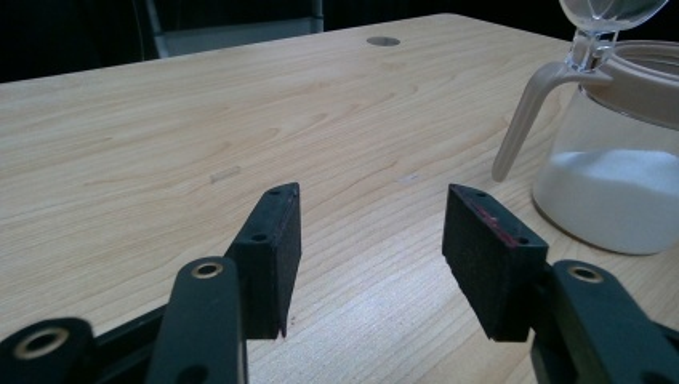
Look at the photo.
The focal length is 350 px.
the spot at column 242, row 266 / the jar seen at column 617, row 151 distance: 18.8 cm.
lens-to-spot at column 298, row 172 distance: 24.4 cm.
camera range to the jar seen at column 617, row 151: 17.0 cm.
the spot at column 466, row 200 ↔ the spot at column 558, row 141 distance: 14.9 cm.
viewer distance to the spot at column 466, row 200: 9.1 cm.
